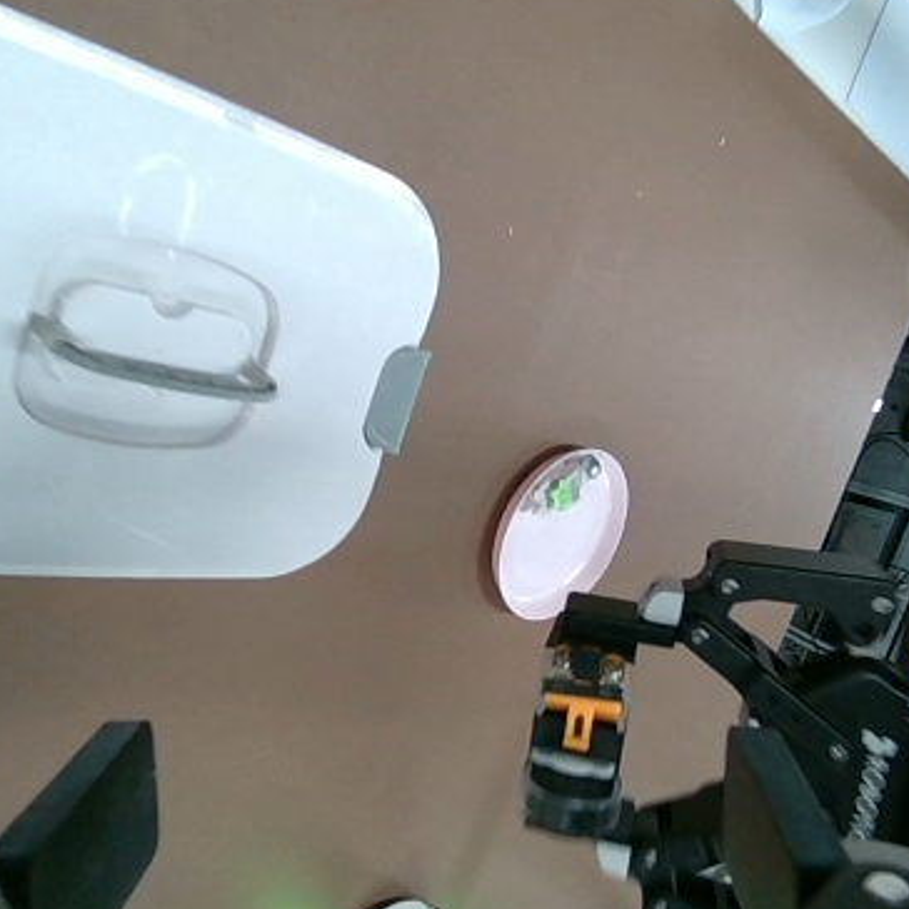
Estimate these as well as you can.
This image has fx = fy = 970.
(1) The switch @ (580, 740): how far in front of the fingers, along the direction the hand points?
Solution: 147 mm in the pointing direction.
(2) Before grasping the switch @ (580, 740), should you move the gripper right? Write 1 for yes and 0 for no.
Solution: 1
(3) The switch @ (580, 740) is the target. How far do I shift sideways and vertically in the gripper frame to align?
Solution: Go 36 mm right and 58 mm down.
